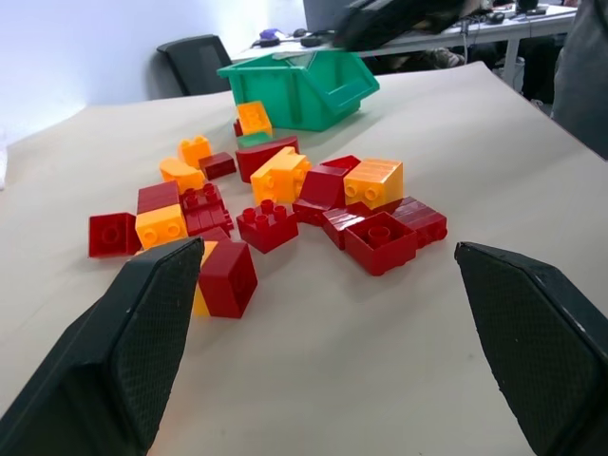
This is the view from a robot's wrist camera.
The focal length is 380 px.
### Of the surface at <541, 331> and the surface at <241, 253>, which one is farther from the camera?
Probably the surface at <241, 253>.

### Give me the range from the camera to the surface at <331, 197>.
Roughly 10.6 in from the viewpoint.

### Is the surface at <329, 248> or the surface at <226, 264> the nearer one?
It looks like the surface at <226, 264> is nearer.

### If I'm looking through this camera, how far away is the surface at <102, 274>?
The depth is 10.7 in.

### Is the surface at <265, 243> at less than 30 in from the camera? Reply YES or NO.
YES

